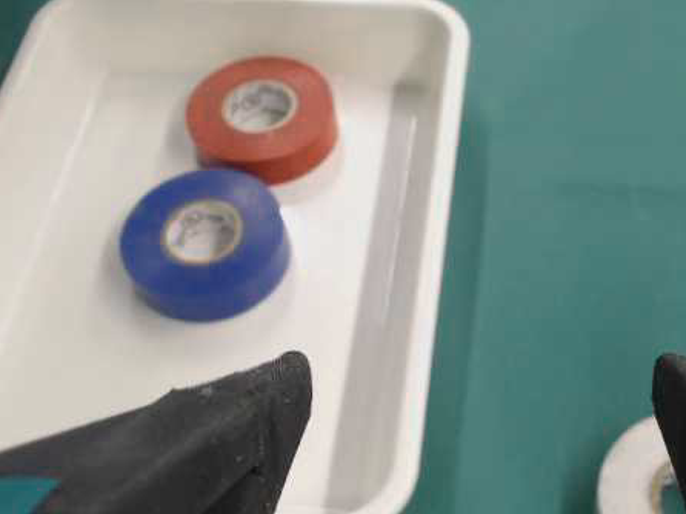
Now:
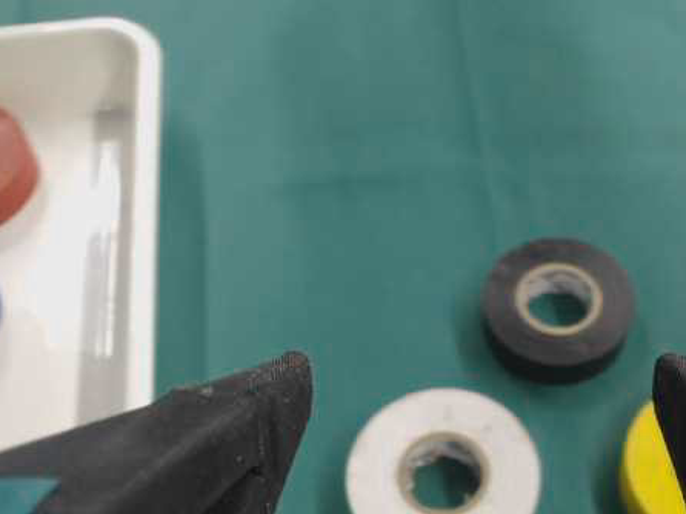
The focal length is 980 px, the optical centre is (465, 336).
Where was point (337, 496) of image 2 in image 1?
[583, 498]
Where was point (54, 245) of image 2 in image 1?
[344, 206]
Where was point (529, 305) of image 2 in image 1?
out of view
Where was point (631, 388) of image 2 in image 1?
out of view
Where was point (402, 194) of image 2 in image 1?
[681, 211]
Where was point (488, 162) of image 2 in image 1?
out of view
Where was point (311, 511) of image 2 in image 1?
[556, 507]
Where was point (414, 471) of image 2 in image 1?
[662, 488]
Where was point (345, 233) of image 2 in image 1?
[620, 240]
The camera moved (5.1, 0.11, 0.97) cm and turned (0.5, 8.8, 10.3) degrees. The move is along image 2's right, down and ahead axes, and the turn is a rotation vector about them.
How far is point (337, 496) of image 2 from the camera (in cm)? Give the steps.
Match in image 1: (583, 498)
Lens distortion: small
With the camera's turn undone = (583, 498) rotated by (-0.5, -8.8, -10.3) degrees = (460, 495)
Parallax in x = 460 - 337 = 123 px
Pixels from centre = 460 - 465 = -5 px
Depth = (focal length * move right - pixels from centre * move ahead) / parallax = (980 * 5.1 - (-5) * 0.97) / 123 = (4998 - (-4.85)) / 123 = 5002.85 / 123 = 40.7 cm
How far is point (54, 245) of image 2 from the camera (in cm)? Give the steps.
Match in image 1: (344, 206)
Lens distortion: small
With the camera's turn undone = (344, 206) rotated by (-0.5, -8.8, -10.3) degrees = (166, 249)
Parallax in x = 166 - 54 = 112 px
Pixels from centre = 166 - 465 = -299 px
Depth = (focal length * move right - pixels from centre * move ahead) / parallax = (980 * 5.1 - (-299) * 0.97) / 112 = (4998 - (-290.03)) / 112 = 5288.03 / 112 = 47.2 cm
